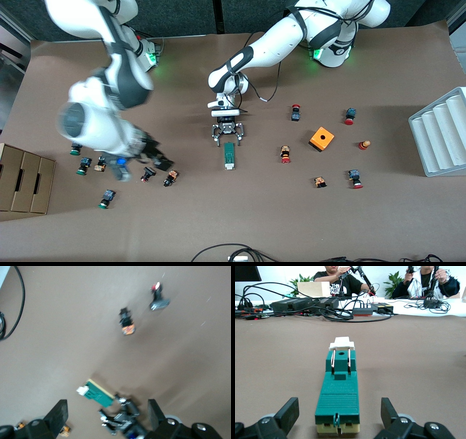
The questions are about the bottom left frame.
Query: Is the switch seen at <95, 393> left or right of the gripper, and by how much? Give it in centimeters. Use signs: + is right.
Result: -5.8
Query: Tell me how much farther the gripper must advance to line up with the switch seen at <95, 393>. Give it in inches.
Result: 12.1
